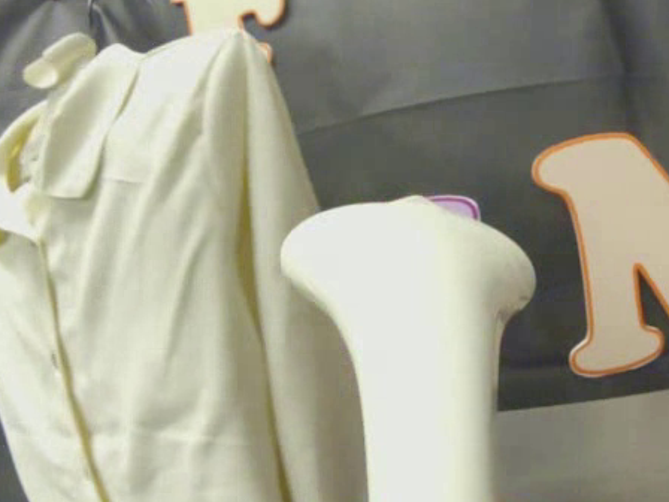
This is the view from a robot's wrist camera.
Does point (607, 130) lie farther from the camera than point (200, 72)?
A) No
B) Yes
Answer: B)
Does point (47, 206) lie farther from the camera than the cream shirt at pixel (151, 335)?
A) No
B) Yes
Answer: B)
Does point (85, 468) lie farther from the camera than point (394, 477)?
A) No
B) Yes
Answer: B)
At what distance from the camera does point (282, 450) appear?
A) 0.249 m
B) 0.169 m
Answer: A)
